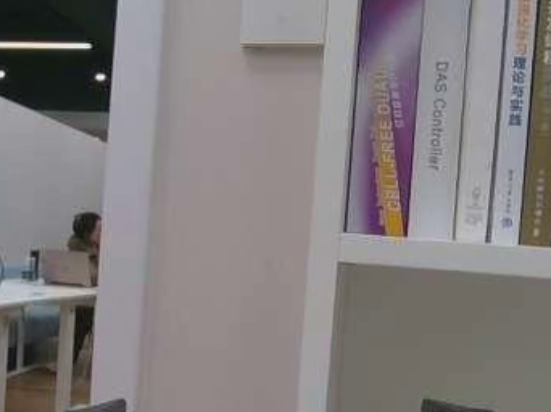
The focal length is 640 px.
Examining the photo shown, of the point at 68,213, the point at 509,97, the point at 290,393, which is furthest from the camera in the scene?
the point at 68,213

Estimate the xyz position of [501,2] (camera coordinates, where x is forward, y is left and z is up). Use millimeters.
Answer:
(439, -148, 134)

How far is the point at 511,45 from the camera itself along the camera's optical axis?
0.44 m

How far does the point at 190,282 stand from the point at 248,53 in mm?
244

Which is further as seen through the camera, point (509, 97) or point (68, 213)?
point (68, 213)

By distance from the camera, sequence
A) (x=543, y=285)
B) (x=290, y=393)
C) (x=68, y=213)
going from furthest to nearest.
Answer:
(x=68, y=213), (x=290, y=393), (x=543, y=285)

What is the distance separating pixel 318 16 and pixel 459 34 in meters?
0.24

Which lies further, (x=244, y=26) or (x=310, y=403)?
(x=244, y=26)

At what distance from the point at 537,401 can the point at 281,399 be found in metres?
0.24

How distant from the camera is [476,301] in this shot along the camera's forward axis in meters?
0.60

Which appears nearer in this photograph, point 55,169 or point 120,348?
point 120,348

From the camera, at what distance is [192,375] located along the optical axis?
2.137ft

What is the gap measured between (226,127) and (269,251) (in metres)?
0.14

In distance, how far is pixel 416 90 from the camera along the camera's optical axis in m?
0.45

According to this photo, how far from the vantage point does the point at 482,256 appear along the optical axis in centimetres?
38.2

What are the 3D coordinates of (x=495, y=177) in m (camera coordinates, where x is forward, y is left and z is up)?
(0.432, -0.145, 0.018)

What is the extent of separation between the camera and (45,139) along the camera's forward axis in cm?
552.8

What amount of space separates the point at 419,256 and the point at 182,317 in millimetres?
340

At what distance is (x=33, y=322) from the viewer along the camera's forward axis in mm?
4524

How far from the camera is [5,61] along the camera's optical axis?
6.49 metres

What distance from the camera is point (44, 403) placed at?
3646 mm

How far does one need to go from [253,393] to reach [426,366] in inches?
6.92

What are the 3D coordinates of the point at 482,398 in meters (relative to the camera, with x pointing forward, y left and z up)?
(0.594, -0.195, -0.183)
